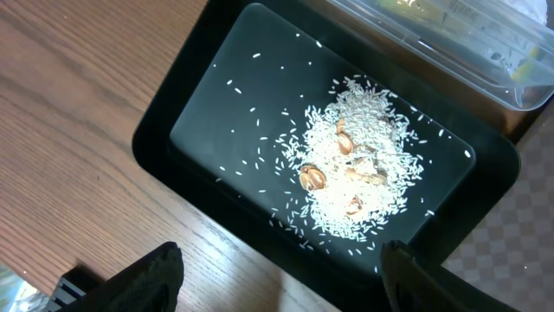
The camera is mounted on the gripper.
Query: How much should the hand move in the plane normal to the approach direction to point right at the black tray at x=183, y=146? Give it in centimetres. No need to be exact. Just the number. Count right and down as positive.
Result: -9, 4
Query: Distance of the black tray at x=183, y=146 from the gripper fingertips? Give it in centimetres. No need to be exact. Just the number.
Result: 21
